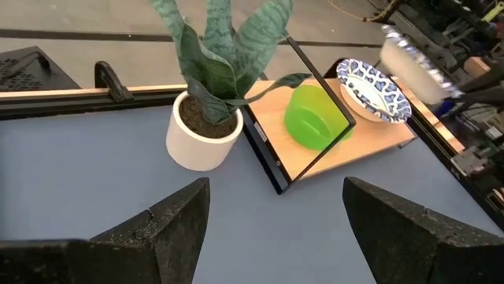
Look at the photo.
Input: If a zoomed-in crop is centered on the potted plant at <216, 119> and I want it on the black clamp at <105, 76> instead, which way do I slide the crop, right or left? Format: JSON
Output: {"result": "left"}
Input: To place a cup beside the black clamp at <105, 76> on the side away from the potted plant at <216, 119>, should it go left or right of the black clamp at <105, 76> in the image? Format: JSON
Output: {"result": "left"}
